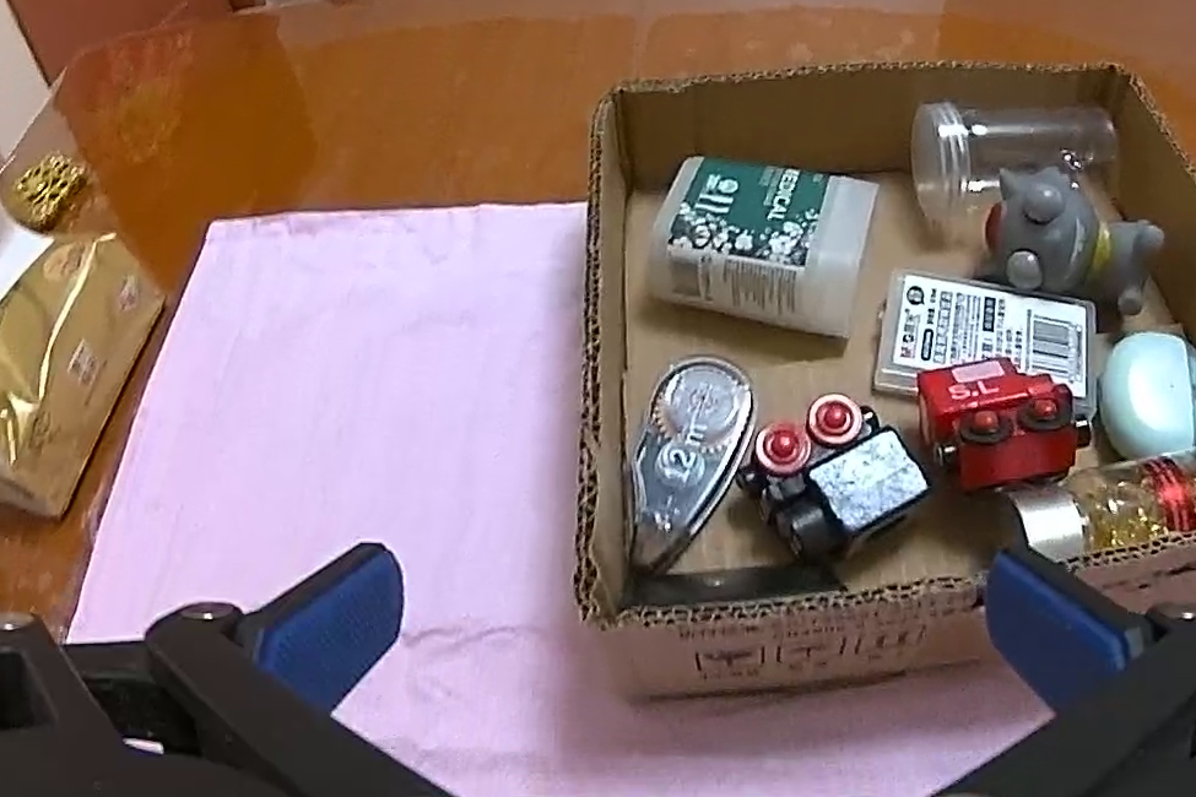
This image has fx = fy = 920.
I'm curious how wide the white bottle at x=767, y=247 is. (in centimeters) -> 8.1 centimeters
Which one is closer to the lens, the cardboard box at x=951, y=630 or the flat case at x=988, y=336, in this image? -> the cardboard box
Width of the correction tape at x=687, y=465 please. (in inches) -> 1.4 inches
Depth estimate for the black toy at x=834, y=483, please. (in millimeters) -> 291 millimeters
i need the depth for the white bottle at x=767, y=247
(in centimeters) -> 34.0 centimeters
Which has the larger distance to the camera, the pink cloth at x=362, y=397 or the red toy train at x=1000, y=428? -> the pink cloth
